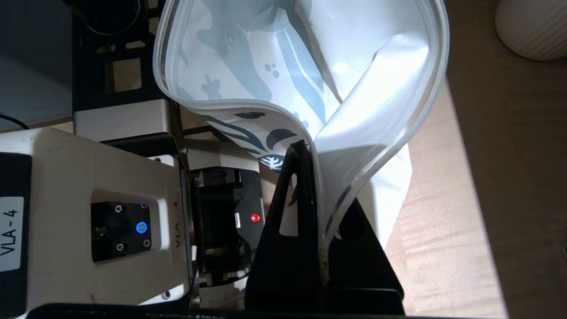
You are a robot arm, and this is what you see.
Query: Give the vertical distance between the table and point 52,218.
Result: It's 11.8 cm up.
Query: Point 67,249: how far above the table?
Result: Its height is 10.5 cm.
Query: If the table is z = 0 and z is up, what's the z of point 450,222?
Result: Its height is 0.0 cm.
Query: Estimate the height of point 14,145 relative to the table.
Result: Its height is 13.5 cm.
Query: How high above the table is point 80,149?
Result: Its height is 9.2 cm.
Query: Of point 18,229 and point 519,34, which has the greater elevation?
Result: Point 18,229 is higher.
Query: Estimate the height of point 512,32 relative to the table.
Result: It's 1.8 cm up.
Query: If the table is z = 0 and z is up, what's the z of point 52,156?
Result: Its height is 11.9 cm.
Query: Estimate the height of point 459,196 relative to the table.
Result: Its height is 0.0 cm.
